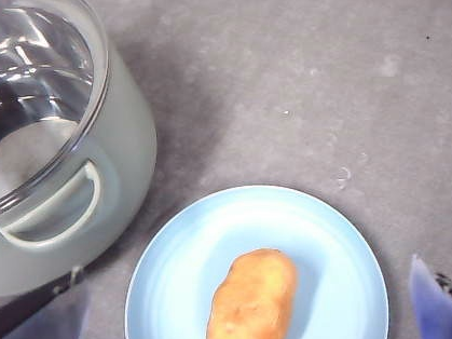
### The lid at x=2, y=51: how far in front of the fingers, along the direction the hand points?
33.7cm.

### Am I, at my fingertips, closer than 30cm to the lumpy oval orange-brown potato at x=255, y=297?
Yes.

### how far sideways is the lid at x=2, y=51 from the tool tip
Left: 22.2cm.

